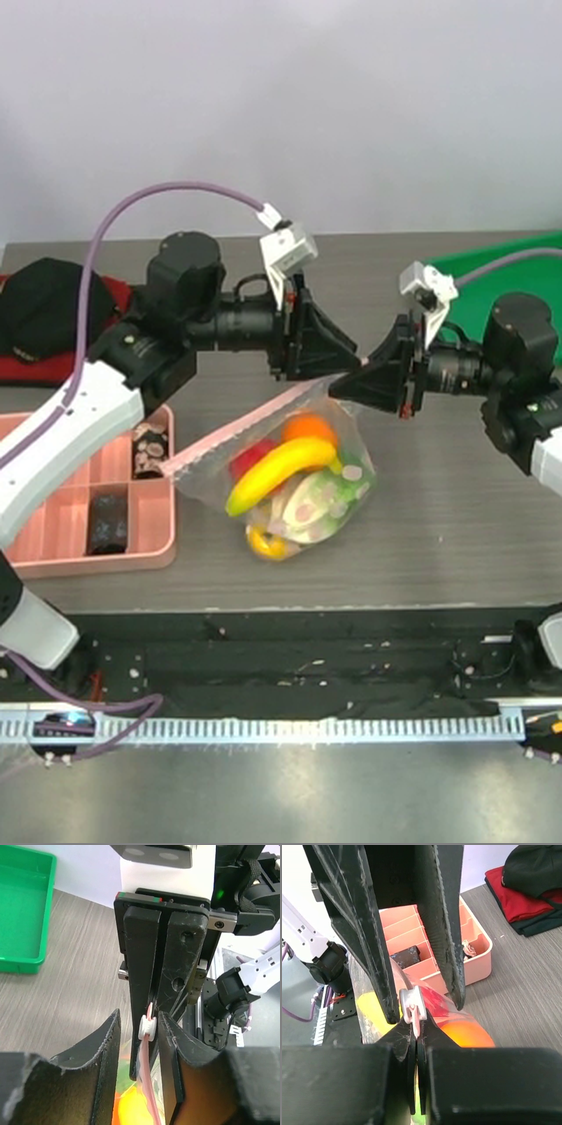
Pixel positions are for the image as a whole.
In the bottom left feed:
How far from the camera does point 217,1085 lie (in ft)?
0.142

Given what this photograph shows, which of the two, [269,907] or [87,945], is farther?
[87,945]

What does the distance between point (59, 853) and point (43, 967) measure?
33.8 cm

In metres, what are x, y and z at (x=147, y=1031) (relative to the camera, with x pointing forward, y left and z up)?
(0.155, -0.005, -0.032)

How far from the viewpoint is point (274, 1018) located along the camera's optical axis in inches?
25.53

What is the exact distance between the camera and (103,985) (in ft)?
1.753

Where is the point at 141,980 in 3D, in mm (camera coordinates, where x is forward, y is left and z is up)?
(155, -1, 3)

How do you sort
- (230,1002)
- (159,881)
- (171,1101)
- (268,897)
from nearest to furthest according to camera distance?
(171,1101) < (159,881) < (268,897) < (230,1002)

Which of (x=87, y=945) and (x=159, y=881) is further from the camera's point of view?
(x=87, y=945)

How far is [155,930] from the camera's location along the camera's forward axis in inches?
5.37

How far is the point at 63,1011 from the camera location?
0.473 metres

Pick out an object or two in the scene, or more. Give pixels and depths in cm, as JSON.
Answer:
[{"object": "white slider", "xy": [147, 1028], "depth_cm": 15.5}]

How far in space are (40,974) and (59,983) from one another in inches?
1.79

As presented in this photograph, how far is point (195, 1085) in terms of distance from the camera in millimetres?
50

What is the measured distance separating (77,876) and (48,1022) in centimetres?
44.4

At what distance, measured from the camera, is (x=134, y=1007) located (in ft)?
0.527

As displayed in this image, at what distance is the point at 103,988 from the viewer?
1.737ft
